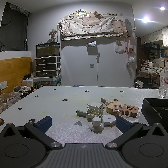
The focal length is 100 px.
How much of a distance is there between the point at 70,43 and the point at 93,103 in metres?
1.16

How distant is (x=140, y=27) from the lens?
78.95 inches

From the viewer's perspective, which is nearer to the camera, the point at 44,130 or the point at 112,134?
the point at 44,130

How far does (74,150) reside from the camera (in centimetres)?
5.1

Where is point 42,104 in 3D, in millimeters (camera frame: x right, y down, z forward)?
(-227, 107, 487)

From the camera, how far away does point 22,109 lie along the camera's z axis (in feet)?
1.39

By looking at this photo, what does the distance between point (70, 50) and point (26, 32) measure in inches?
36.70

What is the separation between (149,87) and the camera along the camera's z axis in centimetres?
121.4

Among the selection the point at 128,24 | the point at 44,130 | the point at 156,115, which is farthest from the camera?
the point at 128,24

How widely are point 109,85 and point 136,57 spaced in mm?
615

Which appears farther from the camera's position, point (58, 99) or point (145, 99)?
point (58, 99)

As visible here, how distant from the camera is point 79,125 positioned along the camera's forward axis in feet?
1.05

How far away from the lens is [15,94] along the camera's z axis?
682 mm

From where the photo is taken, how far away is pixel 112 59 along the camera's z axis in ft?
4.33

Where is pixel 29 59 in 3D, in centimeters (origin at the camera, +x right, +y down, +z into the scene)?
(-90.5, -44.1, 141.1)

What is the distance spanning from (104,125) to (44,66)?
1166 mm

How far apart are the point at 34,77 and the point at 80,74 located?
0.70m

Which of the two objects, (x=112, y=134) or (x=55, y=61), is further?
(x=55, y=61)

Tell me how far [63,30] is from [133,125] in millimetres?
1482

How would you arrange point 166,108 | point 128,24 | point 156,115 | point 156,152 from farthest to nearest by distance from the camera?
point 128,24, point 166,108, point 156,115, point 156,152

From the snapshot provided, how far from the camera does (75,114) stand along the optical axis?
0.40 m

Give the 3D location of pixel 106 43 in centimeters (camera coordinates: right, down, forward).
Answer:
(31.0, -58.8, 127.2)

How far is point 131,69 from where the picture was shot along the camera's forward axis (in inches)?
51.64
